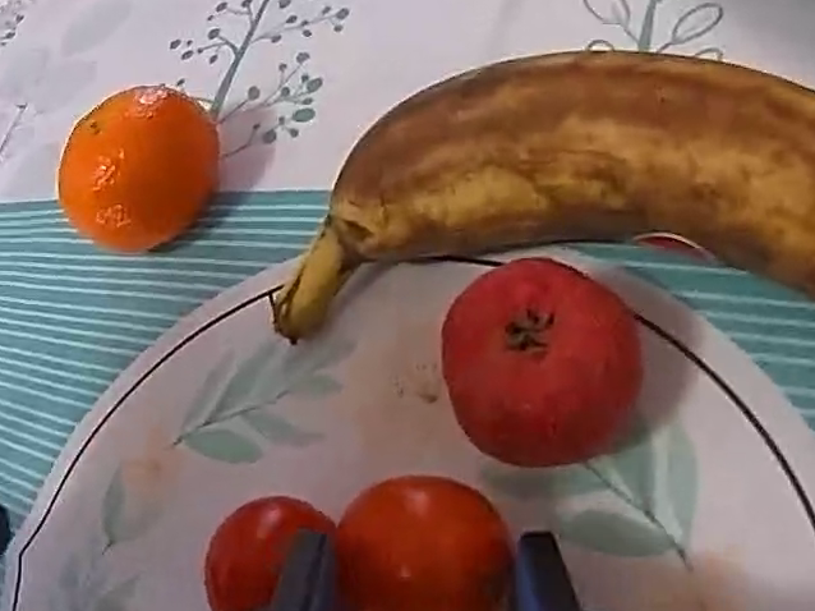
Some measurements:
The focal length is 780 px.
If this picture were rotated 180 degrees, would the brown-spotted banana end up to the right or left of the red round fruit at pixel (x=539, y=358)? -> left
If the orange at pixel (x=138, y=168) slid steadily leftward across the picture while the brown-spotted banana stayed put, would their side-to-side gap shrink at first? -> no
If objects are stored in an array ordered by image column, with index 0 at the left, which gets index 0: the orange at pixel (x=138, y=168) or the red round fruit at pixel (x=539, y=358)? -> the orange
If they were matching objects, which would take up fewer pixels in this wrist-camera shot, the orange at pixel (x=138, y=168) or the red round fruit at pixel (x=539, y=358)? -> the orange
